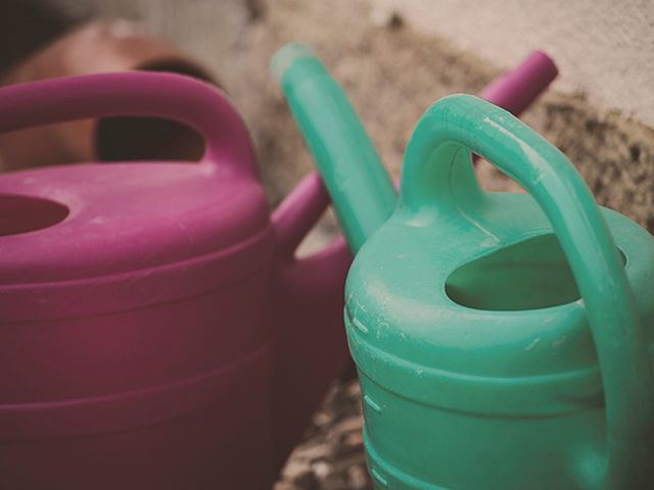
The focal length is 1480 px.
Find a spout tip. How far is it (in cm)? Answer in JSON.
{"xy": [288, 58], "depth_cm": 111.2}
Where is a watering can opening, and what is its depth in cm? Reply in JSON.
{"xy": [517, 278], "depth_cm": 93.8}
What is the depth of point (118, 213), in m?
0.993
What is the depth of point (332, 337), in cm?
113.9
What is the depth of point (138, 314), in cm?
96.8
